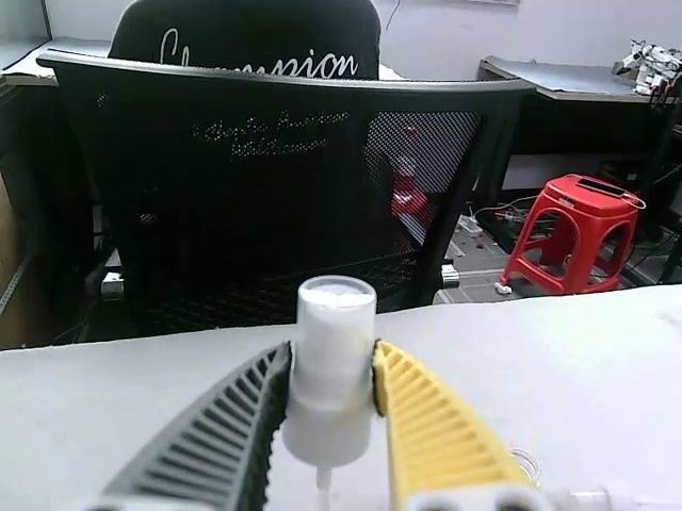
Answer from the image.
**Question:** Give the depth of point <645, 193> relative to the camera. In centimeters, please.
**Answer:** about 203.1cm

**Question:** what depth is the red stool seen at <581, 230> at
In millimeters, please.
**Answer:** about 1649mm

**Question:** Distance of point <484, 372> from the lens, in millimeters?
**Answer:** about 419mm

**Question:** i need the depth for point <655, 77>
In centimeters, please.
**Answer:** about 180.4cm

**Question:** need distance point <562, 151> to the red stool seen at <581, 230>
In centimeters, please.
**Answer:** about 74.5cm

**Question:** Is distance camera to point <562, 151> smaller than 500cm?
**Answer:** yes

